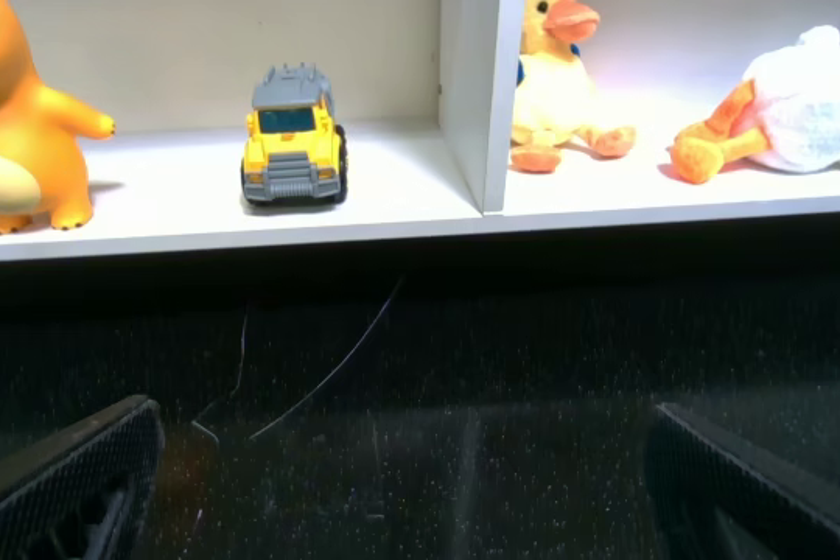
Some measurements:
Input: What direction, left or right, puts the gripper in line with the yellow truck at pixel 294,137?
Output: For alignment with the yellow truck at pixel 294,137, the direction of travel is left.
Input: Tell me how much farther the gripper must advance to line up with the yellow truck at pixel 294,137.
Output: The axial distance from the jaws to the yellow truck at pixel 294,137 is 8.7 in.
